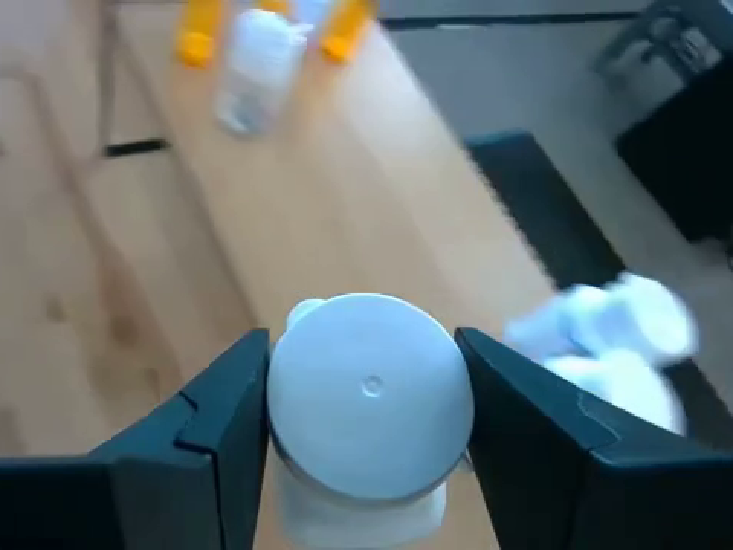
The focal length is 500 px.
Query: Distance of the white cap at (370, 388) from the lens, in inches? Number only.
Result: 4
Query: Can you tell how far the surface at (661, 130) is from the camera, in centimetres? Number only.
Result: 226
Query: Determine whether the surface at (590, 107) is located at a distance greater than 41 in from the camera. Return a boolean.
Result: true
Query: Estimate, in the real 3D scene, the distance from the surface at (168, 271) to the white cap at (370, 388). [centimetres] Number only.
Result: 33
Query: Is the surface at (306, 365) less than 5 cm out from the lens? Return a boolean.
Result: false
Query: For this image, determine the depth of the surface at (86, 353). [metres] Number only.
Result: 0.33
